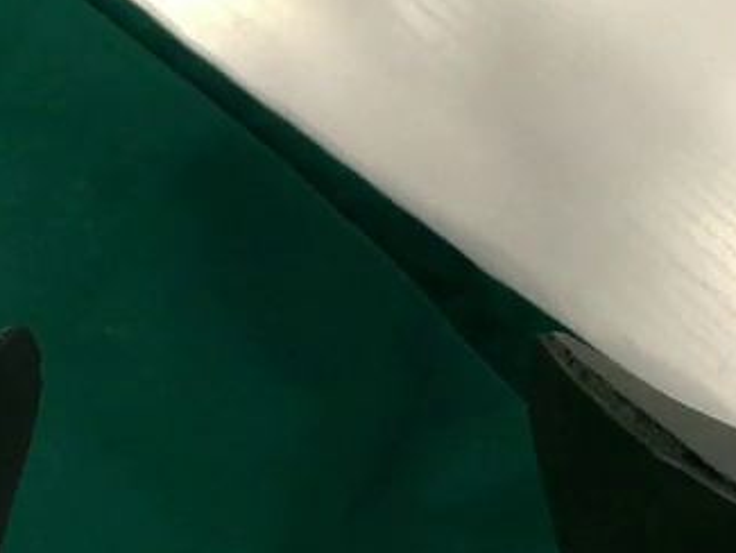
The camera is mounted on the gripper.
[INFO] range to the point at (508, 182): 21.0 cm
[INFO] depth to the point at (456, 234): 21.4 cm
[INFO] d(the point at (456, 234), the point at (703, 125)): 6.1 cm
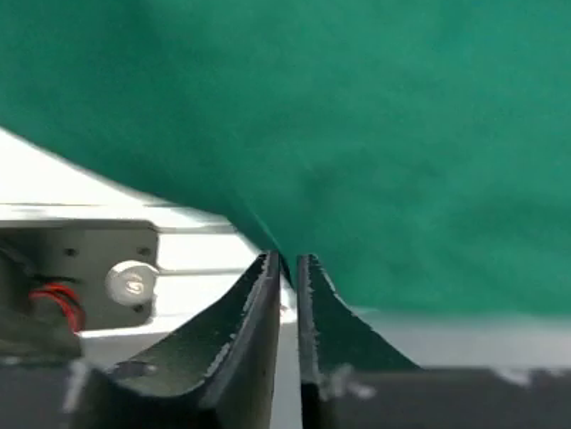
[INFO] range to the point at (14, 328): 21.0 cm
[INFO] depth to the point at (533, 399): 3.1 cm
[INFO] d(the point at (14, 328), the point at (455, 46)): 26.3 cm
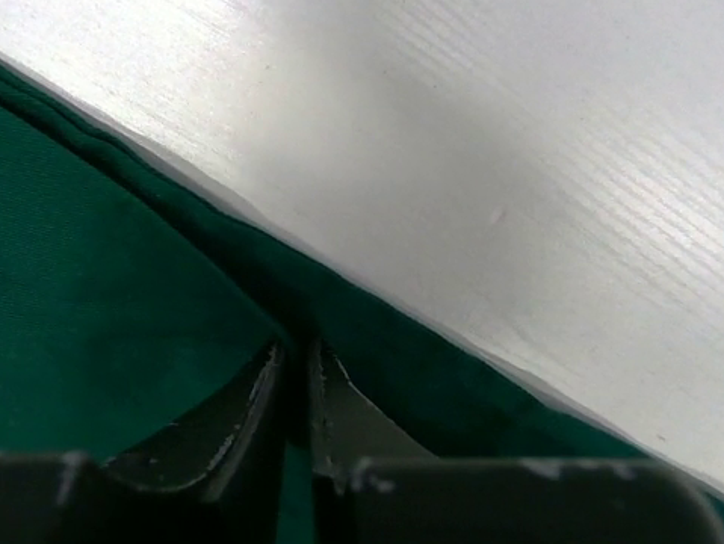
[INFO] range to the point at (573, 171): 13.7 cm
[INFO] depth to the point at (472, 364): 15.6 cm
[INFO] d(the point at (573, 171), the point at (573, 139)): 0.7 cm
